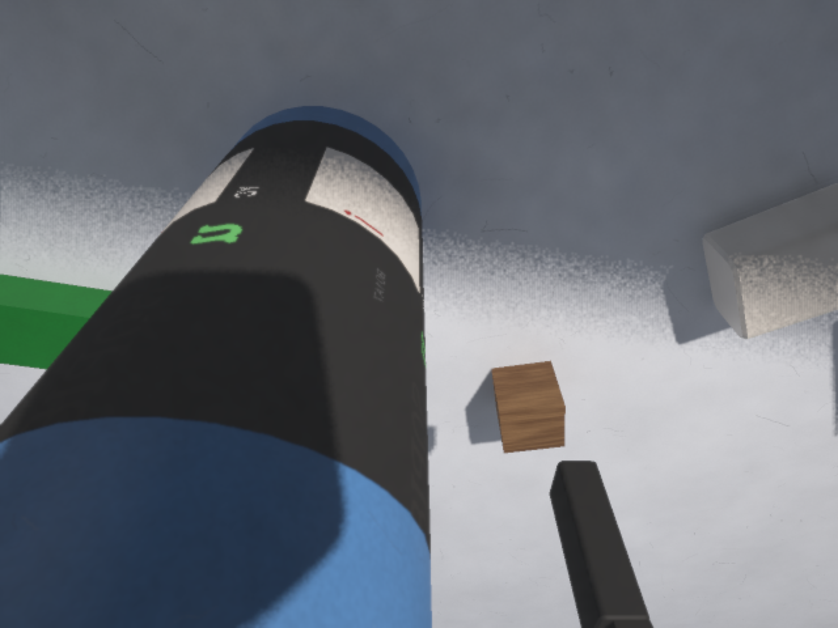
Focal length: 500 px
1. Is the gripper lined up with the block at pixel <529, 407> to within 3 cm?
No.
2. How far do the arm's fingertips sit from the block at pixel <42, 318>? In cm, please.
14.0 cm.
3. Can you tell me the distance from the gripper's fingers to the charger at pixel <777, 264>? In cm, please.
14.1 cm.
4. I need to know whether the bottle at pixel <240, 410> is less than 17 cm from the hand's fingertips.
Yes.
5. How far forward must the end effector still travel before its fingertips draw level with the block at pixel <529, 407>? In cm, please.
6.0 cm.
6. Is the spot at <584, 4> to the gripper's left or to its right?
Right.
